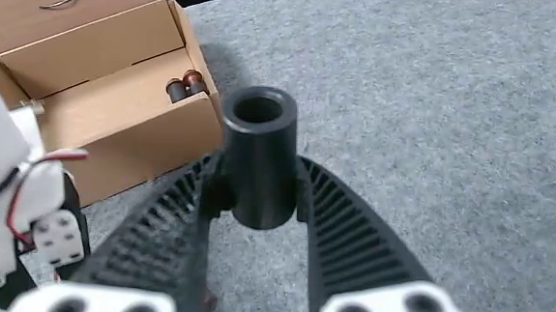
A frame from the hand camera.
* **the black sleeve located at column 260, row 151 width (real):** 20 millimetres.
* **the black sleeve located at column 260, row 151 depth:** 113 millimetres.
